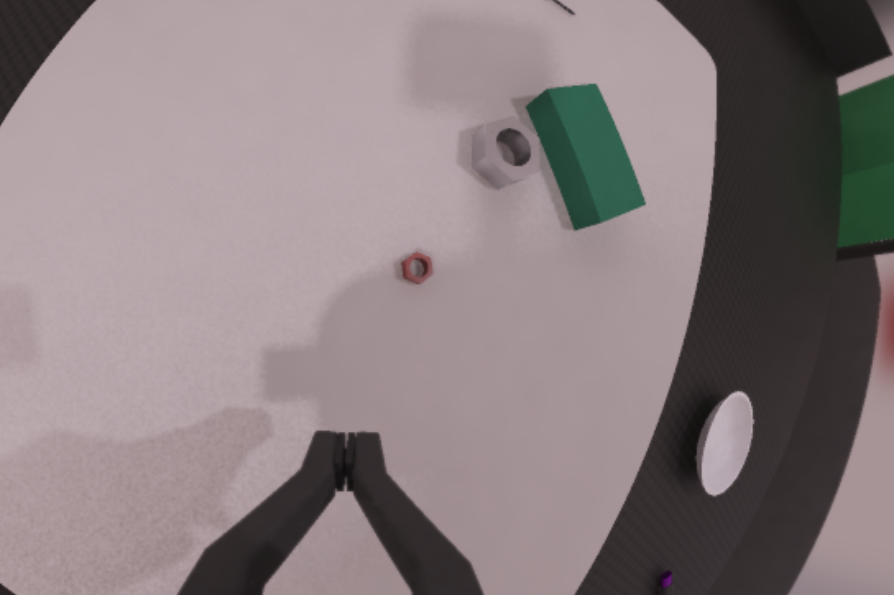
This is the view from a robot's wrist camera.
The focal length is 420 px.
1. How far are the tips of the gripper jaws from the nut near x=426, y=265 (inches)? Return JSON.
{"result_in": 3.8}
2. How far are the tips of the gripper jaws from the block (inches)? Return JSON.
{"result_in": 7.3}
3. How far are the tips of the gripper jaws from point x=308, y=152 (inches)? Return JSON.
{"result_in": 5.2}
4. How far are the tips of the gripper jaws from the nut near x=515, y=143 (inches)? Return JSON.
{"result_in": 6.8}
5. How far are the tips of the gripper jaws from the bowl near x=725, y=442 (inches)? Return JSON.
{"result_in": 12.9}
